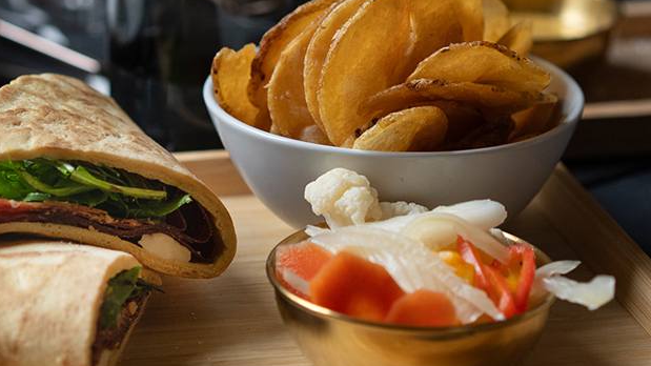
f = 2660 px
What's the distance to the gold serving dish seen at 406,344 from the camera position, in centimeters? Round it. 71 cm.
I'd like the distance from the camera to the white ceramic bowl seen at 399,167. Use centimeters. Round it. 78 cm.
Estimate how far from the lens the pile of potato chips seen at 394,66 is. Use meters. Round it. 0.81 m.
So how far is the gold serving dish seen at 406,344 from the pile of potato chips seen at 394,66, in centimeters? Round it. 12 cm.
